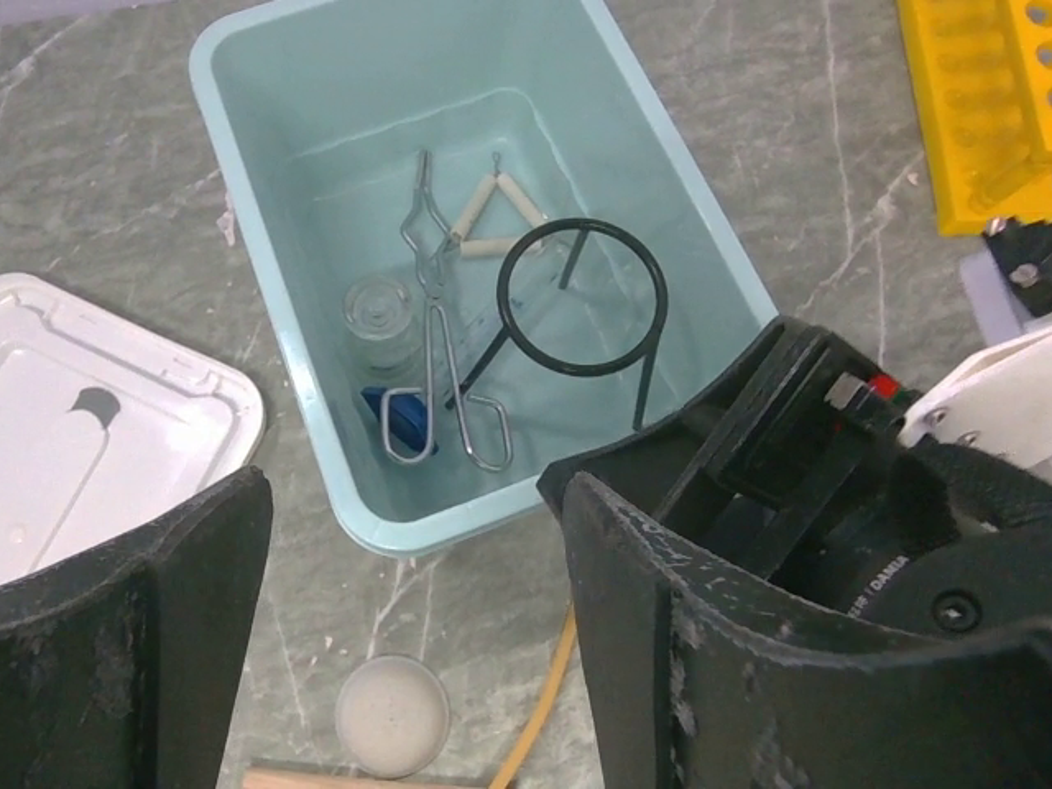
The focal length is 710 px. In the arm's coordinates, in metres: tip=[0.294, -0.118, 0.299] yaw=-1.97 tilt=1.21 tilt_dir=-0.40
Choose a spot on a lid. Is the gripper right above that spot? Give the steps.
Lid: at (61, 426)
Going straight down, the gripper lands at: (427, 557)
Gap right in the picture ≈ -0.238 m
Gap up in the picture ≈ 0.092 m
Picture right, in the arm's axes = (cos(yaw), sin(yaw)) = (cos(-1.97), sin(-1.97)) = (-0.389, -0.921)
Picture up, in the arm's axes = (-sin(yaw), cos(yaw)) = (0.921, -0.389)
Move = gap right × picture right + gap up × picture up = -0.238 × (-0.389, -0.921) + 0.092 × (0.921, -0.389) = (0.177, 0.183) m
Goal = tip + move = (0.294, -0.118) + (0.177, 0.183) = (0.471, 0.065) m
Distance to move = √(0.177² + 0.183²) = 0.255 m
Lined up (within 0.02 m)? 0.255 ≥ 0.02, so no
